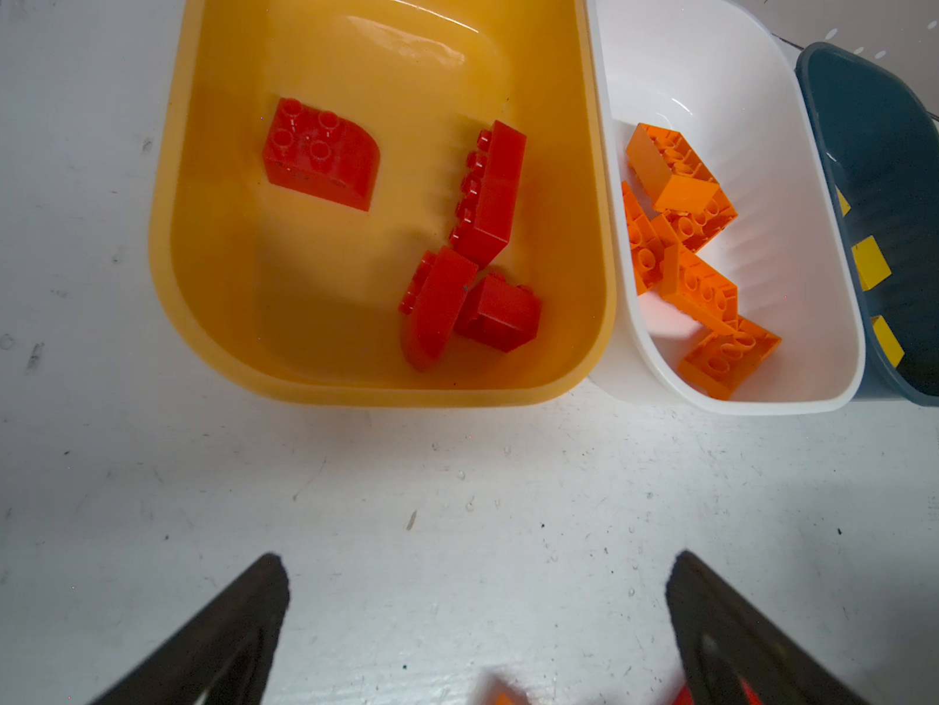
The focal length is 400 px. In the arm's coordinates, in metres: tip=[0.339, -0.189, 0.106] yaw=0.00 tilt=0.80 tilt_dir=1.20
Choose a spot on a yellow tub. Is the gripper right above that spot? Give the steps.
Yellow tub: at (283, 272)
Going straight down, the gripper lands at: (399, 521)
Offset right in the image ≈ -0.058 m
Offset up in the image ≈ 0.104 m
Image right, in the arm's axes = (cos(yaw), sin(yaw)) = (cos(0.00), sin(0.00)) = (1.000, 0.000)
Image up, in the arm's axes = (-sin(yaw), cos(yaw)) = (0.000, 1.000)
Move = offset right × image right + offset up × image up = -0.058 × (1.000, 0.000) + 0.104 × (0.000, 1.000) = (-0.058, 0.104) m
Target = tip + move = (0.339, -0.189) + (-0.058, 0.104) = (0.281, -0.085) m
Length of the move = √((-0.058)² + 0.104²) = 0.119 m
Lined up (within 0.02 m)? 0.119 ≥ 0.02, so no
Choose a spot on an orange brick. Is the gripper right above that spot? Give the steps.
Orange brick: at (725, 358)
Going straight down, the gripper lands at: (399, 521)
Offset right in the image ≈ 0.194 m
Offset up in the image ≈ 0.080 m
Image right, in the arm's axes = (cos(yaw), sin(yaw)) = (cos(0.00), sin(0.00)) = (1.000, 0.000)
Image up, in the arm's axes = (-sin(yaw), cos(yaw)) = (0.000, 1.000)
Move = offset right × image right + offset up × image up = 0.194 × (1.000, 0.000) + 0.080 × (0.000, 1.000) = (0.194, 0.080) m
Target = tip + move = (0.339, -0.189) + (0.194, 0.080) = (0.533, -0.109) m
Length of the move = √(0.194² + 0.080²) = 0.210 m
Lined up (within 0.02 m)? 0.210 ≥ 0.02, so no
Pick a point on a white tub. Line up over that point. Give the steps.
White tub: at (694, 71)
Going straight down, the gripper lands at: (399, 521)
Offset right in the image ≈ 0.193 m
Offset up in the image ≈ 0.274 m
Image right, in the arm's axes = (cos(yaw), sin(yaw)) = (cos(0.00), sin(0.00)) = (1.000, 0.000)
Image up, in the arm's axes = (-sin(yaw), cos(yaw)) = (0.000, 1.000)
Move = offset right × image right + offset up × image up = 0.193 × (1.000, 0.000) + 0.274 × (0.000, 1.000) = (0.193, 0.274) m
Target = tip + move = (0.339, -0.189) + (0.193, 0.274) = (0.532, 0.085) m
Length of the move = √(0.193² + 0.274²) = 0.335 m
Lined up before moving (within 0.02 m)? 0.335 ≥ 0.02, so no
